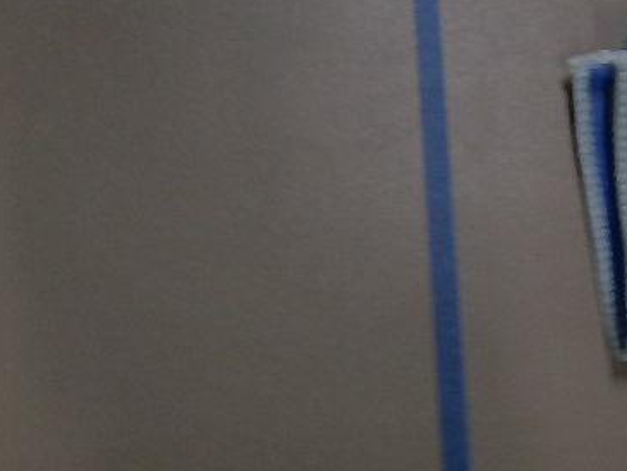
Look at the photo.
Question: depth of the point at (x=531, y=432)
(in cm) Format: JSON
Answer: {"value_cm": 27.2}

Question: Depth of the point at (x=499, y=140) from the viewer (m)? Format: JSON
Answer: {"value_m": 0.301}

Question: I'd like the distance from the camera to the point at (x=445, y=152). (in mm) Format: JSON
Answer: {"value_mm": 302}

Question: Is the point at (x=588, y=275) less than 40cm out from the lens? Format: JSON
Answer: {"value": true}

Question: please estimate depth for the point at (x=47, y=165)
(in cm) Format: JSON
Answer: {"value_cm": 31.1}

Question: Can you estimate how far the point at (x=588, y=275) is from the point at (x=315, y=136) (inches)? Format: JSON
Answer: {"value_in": 4.5}

